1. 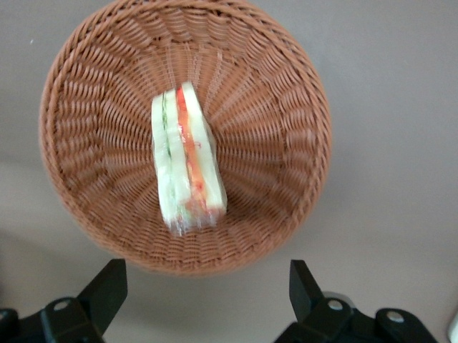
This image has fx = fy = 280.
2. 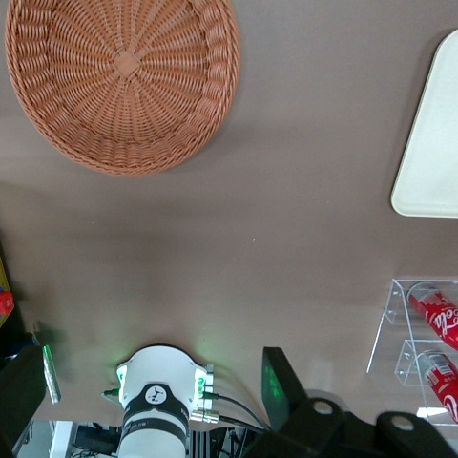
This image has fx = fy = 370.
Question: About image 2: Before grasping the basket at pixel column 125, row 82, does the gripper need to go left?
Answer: yes

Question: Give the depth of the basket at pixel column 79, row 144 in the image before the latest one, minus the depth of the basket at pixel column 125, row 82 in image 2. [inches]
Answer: -8.1

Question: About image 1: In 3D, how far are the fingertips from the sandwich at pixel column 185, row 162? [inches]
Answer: 3.9

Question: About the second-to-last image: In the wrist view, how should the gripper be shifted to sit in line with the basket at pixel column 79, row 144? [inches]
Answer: 6.1 to the left, 2.5 up

